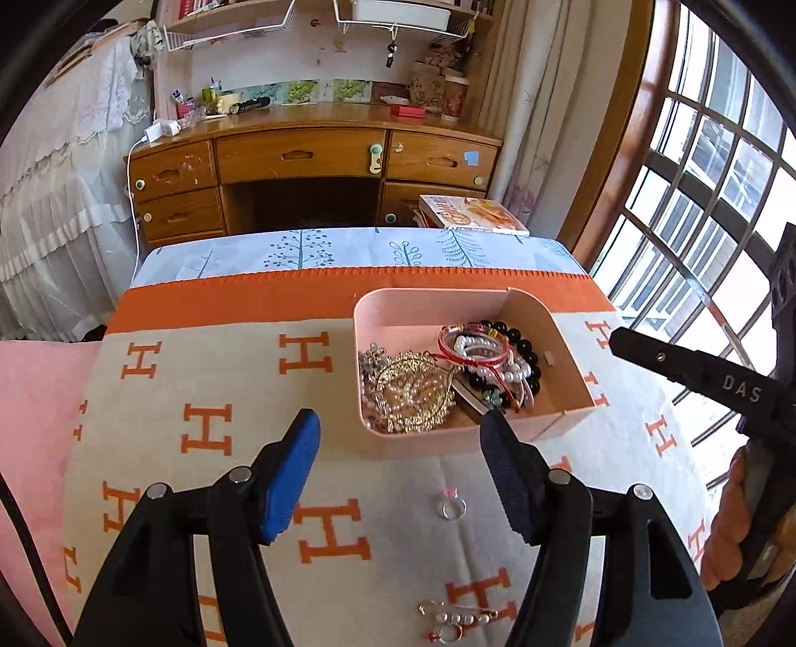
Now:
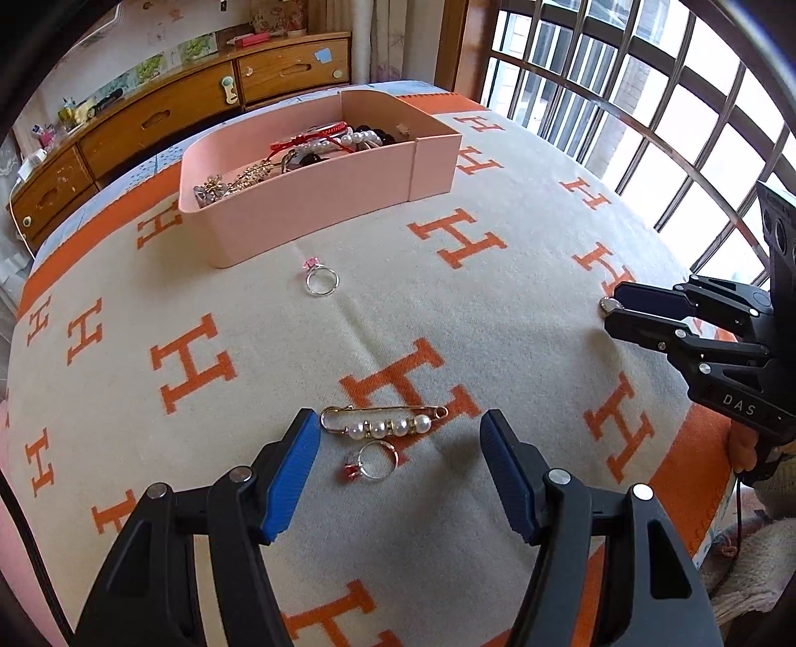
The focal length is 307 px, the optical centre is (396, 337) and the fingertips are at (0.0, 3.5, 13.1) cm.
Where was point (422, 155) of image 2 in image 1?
[560, 421]
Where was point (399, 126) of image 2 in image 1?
[546, 353]
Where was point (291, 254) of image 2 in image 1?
[435, 472]
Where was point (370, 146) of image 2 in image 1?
[524, 395]
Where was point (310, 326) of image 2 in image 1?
[435, 540]
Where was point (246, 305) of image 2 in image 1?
[389, 505]
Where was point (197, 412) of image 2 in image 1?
[330, 572]
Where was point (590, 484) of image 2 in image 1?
out of view
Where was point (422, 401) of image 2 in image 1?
[488, 606]
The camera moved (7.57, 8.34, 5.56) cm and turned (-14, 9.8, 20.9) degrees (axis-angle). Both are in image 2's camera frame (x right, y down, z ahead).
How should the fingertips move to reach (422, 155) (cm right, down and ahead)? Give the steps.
In image 1: (560, 421)
Lens distortion: too large to triangulate
Depth ≈ 16.7 cm
Right of the camera ≈ 1.6 cm
Down from the camera ≈ -11.4 cm
From the fingertips = (right, down, depth) - fingertips = (1.6, -11.4, 16.7) - (0.0, 3.5, 13.1) = (1.6, -14.9, 3.6) cm
Between the fingers? no
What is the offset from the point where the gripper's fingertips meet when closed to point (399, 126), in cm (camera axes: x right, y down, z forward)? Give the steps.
In image 1: (546, 353)
Lens distortion: too large to triangulate
Depth ≈ 20.9 cm
Right of the camera ≈ 0.3 cm
Down from the camera ≈ -17.4 cm
From the fingertips = (right, down, depth) - fingertips = (0.3, -17.4, 20.9) - (0.0, 3.5, 13.1) = (0.3, -20.9, 7.8) cm
Between the fingers? no
